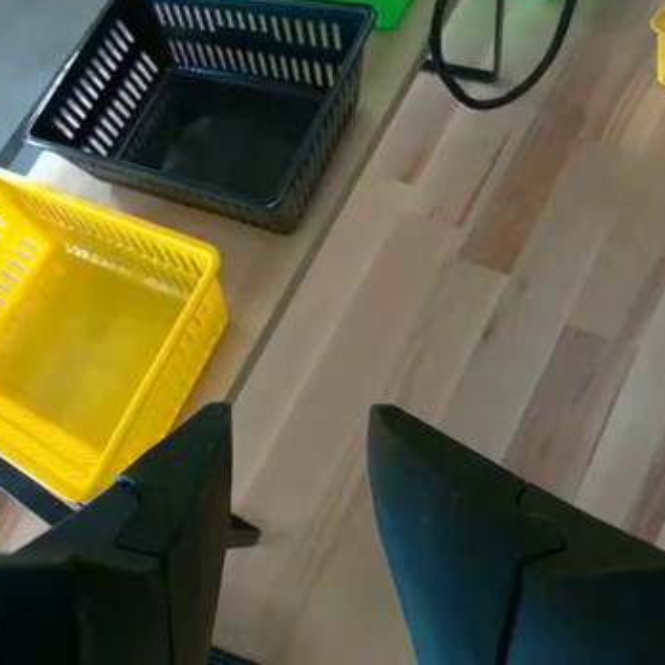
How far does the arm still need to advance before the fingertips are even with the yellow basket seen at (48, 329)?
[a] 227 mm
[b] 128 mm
a
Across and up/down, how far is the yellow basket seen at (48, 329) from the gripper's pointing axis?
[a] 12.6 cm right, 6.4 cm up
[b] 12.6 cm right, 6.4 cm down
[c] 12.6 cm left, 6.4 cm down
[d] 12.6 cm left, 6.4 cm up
c
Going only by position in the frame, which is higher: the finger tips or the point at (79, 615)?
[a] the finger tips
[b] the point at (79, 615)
a
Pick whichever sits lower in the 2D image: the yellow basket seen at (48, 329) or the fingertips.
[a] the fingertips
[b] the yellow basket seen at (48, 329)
a
